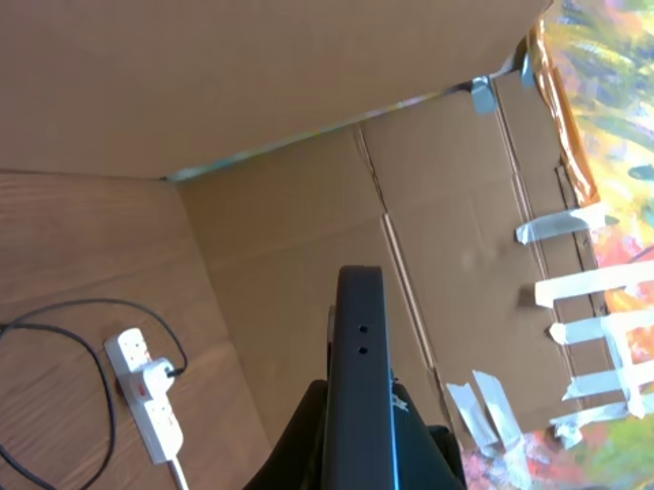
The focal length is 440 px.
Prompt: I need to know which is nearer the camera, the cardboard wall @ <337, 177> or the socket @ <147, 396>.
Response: The socket is nearer.

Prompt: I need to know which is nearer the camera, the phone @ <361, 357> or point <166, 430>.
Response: The phone @ <361, 357> is nearer.

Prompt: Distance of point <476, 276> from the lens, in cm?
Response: 97.0 cm.

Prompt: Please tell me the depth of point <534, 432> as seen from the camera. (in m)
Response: Around 0.998 m.

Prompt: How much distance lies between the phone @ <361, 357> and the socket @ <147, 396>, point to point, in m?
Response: Close to 0.651 m.

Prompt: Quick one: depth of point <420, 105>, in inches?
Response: Depth: 37.4 in.

